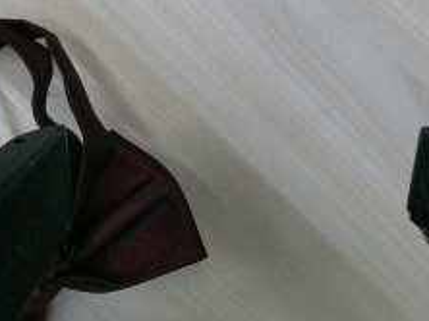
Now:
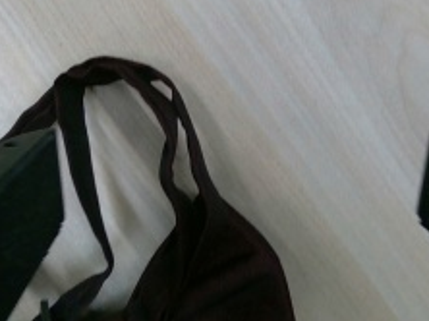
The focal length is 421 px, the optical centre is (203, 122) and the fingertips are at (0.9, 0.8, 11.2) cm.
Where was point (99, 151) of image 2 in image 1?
[0, 112]
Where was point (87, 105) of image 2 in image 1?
out of view
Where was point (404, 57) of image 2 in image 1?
out of view
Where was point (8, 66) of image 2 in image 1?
out of view
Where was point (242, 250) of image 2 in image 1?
[141, 179]
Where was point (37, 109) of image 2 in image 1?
out of view
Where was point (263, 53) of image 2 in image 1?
out of view
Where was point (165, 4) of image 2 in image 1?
out of view
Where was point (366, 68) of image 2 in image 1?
out of view
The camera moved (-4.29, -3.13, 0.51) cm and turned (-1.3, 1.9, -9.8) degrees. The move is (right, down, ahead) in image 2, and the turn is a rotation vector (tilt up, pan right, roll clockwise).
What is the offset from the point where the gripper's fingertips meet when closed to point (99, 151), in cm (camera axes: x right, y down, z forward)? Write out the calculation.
In image 1: (0, 112)
Lens distortion: small
With the camera's turn undone = (0, 112) rotated by (1.3, -1.9, 9.8) degrees = (-12, 66)
Parallax in x = -12 - 99 = -111 px
Pixels from centre = -12 - 203 = -215 px
Depth = (focal length * move right - pixels from centre * move ahead) / parallax = (421 * (-4.29) - (-215) * 0.51) / (-111) = (-1806.09 - (-109.65)) / (-111) = -1696.44 / (-111) = 15.3 cm
Right of the camera = (x - centre x) * depth / focal length = (99 - 203) * 15.3 / 421 = -3.8 cm
Down from the camera = (y - centre y) * depth / focal length = (151 - 122) * 15.3 / 421 = 1.1 cm
From the fingertips = (right, down, depth) - fingertips = (-3.8, 1.1, 15.3) - (0.9, 0.8, 11.2) = (-4.7, 0.3, 4.1) cm
Would closing now pinch that exact spot? no
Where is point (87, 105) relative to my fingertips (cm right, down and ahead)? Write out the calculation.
In image 1: out of view, so can't triangulate
Depth by eye ~ 15.4 cm
Right of the camera = (x - centre x) * depth / focal length = (87 - 203) * 15.4 / 421 = -4.2 cm
Down from the camera = (y - centre y) * depth / focal length = (105 - 122) * 15.4 / 421 = -0.6 cm
From the fingertips = (right, down, depth) - fingertips = (-4.2, -0.6, 15.4) - (0.9, 0.8, 11.2) = (-5.1, -1.4, 4.2) cm
Would closing now pinch that exact spot? no
